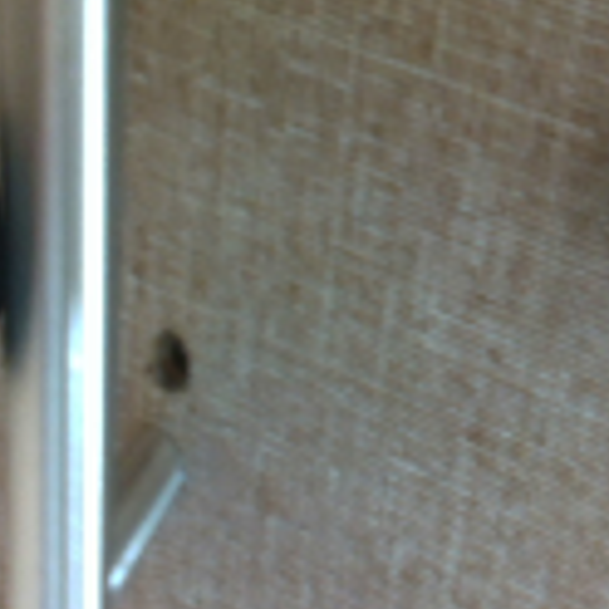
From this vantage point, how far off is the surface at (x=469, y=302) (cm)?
26
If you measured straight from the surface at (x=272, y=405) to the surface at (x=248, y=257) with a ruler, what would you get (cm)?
5
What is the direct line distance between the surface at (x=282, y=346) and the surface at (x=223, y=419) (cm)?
4
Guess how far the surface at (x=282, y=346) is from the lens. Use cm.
28
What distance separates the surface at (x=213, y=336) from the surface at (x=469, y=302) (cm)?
12
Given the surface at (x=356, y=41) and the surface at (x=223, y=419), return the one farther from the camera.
surface at (x=223, y=419)
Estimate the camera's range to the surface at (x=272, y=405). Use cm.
29
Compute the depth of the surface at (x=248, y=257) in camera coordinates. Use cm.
28
